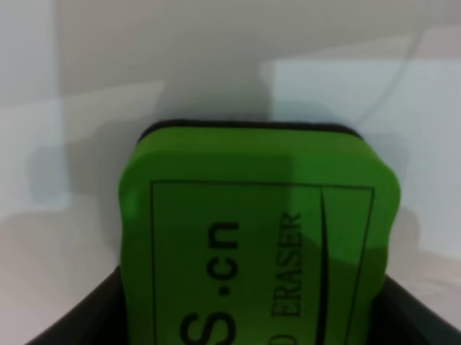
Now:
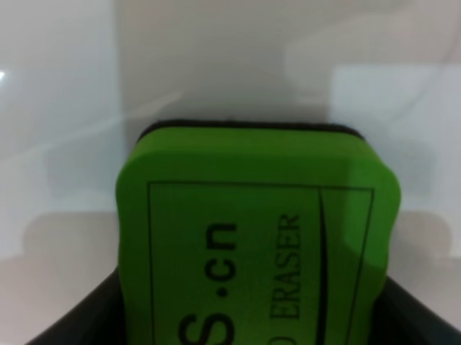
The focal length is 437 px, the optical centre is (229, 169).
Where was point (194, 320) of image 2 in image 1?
moved
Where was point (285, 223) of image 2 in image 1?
moved
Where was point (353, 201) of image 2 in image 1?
moved
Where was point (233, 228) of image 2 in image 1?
moved
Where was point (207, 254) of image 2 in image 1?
moved
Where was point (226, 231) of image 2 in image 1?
moved
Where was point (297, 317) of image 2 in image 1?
moved
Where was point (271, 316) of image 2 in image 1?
moved
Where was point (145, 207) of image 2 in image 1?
moved
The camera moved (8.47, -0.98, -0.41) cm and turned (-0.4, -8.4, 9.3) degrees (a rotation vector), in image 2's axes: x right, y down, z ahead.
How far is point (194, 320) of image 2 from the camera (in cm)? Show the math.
In image 1: it moved, so can't triangulate
Estimated depth ≈ 9.5 cm
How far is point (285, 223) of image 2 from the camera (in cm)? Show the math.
In image 1: it moved, so can't triangulate
Estimated depth ≈ 8.7 cm
